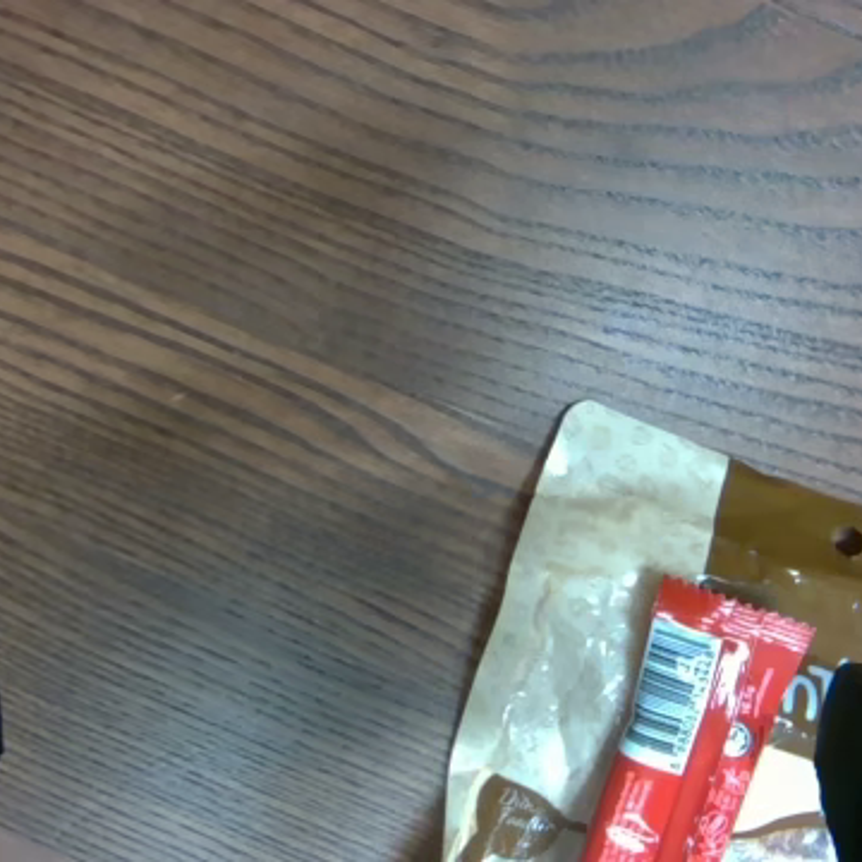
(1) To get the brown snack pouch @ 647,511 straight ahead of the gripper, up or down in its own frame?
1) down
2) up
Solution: 1
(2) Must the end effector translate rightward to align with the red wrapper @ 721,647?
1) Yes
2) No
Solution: 1
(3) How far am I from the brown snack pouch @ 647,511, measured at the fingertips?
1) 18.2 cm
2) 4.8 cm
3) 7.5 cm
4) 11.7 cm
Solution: 4
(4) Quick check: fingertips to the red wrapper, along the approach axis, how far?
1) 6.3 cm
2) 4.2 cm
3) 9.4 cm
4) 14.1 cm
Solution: 1
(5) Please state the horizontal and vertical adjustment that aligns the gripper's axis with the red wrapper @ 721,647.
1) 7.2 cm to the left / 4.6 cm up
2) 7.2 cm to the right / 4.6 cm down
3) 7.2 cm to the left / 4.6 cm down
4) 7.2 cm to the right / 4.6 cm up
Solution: 2
